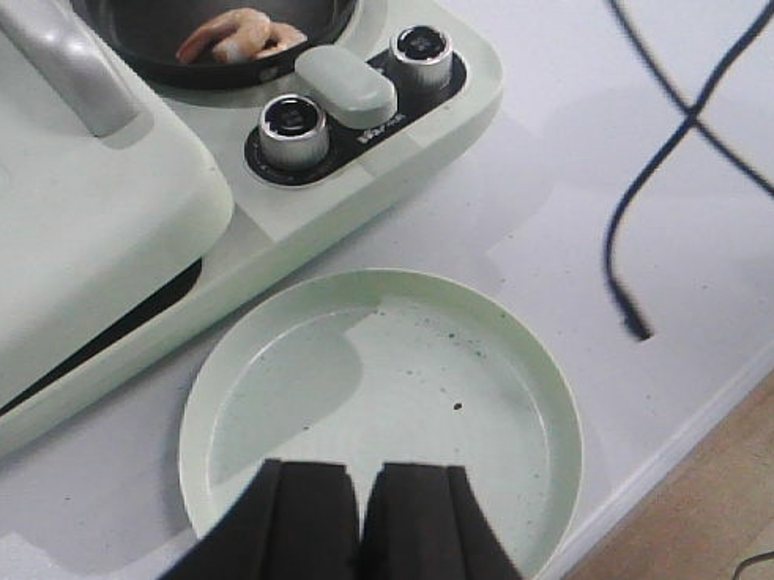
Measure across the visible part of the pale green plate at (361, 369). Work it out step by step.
Physical size ≈ 18.3 cm
Opposite edges: (194, 387), (579, 439)
Size in pixels = √((579 − 194)² + (439 − 387)²) = 388 px
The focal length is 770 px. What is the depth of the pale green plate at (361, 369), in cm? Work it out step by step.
Distance from the camera = focal length × physical size ÷ size in pixels = 770 × 18.3 ÷ 388 = 36.3 cm
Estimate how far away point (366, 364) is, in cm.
39.3
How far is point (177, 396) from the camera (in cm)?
38.8
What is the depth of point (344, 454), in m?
0.369
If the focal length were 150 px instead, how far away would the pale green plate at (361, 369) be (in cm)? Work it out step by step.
Distance from the camera = focal length × physical size ÷ size in pixels = 150 × 18.3 ÷ 388 = 7.1 cm
